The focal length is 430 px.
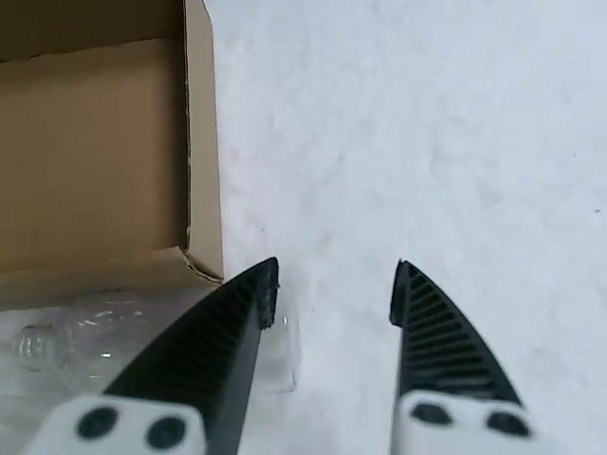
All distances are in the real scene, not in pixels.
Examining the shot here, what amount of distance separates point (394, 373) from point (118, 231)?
14.6cm

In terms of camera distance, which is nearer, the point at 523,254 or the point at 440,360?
the point at 440,360

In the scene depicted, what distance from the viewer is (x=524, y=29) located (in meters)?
0.236

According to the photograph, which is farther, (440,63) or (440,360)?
(440,63)

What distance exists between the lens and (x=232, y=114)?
231 mm

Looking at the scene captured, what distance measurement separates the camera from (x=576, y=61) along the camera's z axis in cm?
22.6

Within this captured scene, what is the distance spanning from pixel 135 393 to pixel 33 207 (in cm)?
18.0

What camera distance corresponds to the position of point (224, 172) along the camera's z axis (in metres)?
0.219

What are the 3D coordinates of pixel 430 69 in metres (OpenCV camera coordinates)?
(0.063, -0.085, 0.231)

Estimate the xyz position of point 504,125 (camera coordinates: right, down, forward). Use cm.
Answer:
(9.6, -5.1, 21.6)

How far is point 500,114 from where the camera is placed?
8.61 inches

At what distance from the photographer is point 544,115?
217mm

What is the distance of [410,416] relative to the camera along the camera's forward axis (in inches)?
3.03

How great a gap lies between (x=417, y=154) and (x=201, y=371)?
6.28 inches

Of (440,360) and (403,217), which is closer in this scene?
(440,360)

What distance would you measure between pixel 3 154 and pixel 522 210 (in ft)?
0.884

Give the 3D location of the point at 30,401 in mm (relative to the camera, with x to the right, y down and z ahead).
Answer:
(-124, 76, 187)

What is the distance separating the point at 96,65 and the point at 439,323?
0.240 meters

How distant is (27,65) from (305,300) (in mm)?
214

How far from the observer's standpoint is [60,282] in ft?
0.551

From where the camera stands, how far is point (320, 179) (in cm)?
21.3
